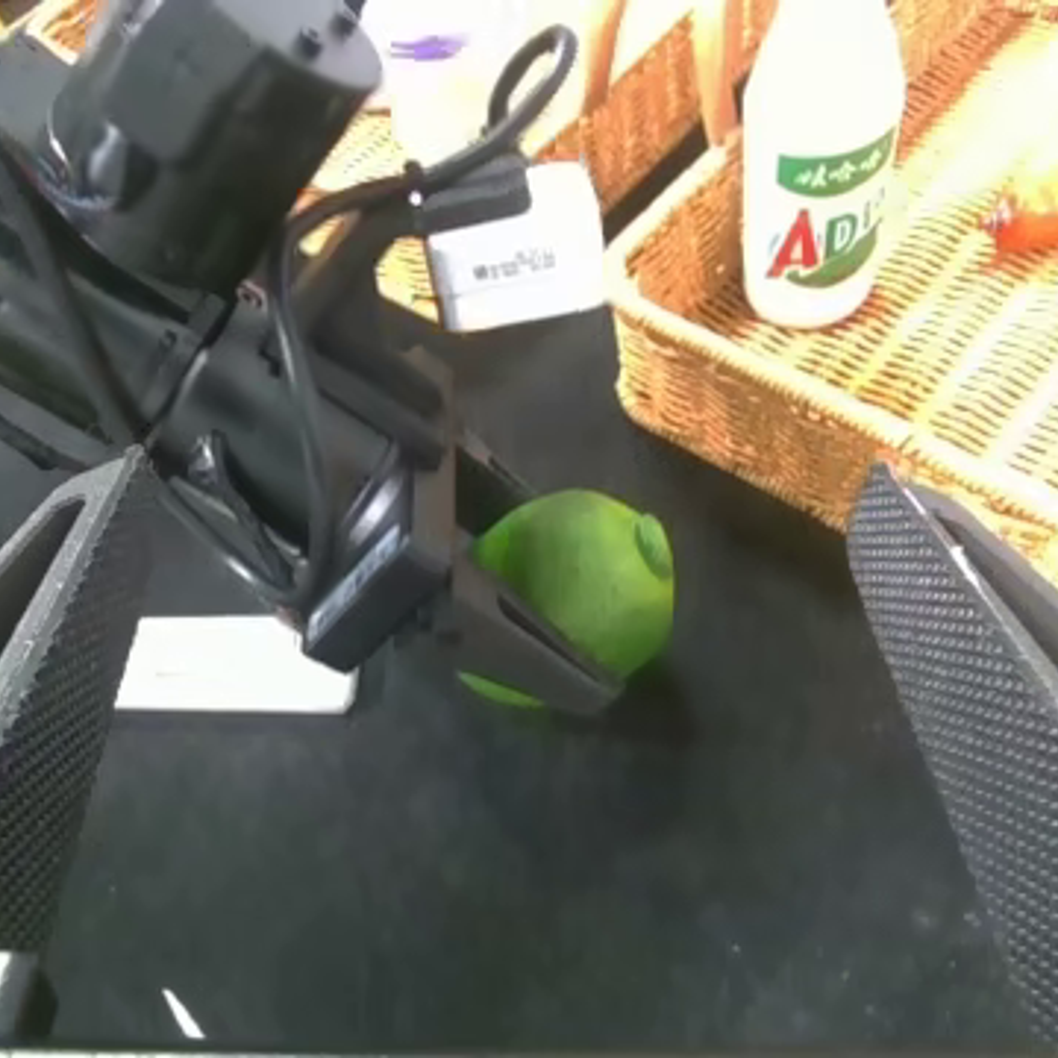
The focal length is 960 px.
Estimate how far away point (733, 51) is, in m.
0.35
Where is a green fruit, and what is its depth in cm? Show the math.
Position in the image: (577, 553)
Opposite edges: (527, 506), (669, 629)
Size in the image = √((669 - 527)² + (629 - 506)²) = 188 px
Physical size ≈ 5.8 cm
Distance from the camera = focal length × physical size / size in the image = 960 × 5.8 / 188 = 29.6 cm
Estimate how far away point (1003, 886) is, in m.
0.09
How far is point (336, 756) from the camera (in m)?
0.35
